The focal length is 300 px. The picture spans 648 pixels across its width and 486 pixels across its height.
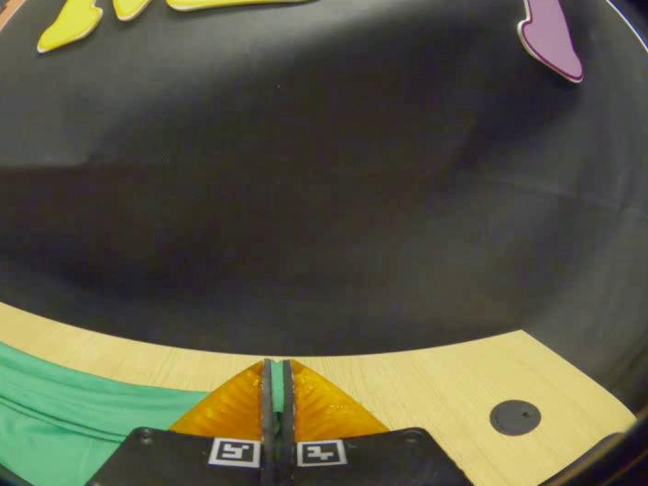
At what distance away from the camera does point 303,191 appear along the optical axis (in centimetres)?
22.5

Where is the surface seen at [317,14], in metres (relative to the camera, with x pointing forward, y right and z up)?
(0.167, 0.005, 0.209)

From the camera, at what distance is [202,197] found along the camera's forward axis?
21.5 centimetres

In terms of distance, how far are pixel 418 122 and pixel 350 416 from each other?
0.231 m

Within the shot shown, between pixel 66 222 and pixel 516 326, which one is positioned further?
pixel 516 326

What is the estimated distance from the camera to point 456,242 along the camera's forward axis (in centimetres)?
25.9

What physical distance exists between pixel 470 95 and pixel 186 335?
0.379 meters

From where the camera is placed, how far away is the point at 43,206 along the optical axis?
18.5 centimetres

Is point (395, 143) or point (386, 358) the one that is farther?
point (386, 358)

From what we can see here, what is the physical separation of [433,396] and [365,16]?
1.199 feet

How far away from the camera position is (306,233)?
0.785 feet

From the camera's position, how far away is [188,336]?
26.5 centimetres

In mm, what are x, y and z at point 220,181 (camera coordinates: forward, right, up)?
(212, -80, 54)

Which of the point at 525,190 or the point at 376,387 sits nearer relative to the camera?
the point at 376,387

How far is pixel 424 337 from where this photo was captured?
0.299m

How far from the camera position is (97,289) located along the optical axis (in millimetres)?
231

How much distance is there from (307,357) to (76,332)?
0.829 feet

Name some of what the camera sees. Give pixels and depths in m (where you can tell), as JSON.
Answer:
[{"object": "table", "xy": [454, 404], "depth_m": 0.193}, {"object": "shirt", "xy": [4, 404]}]
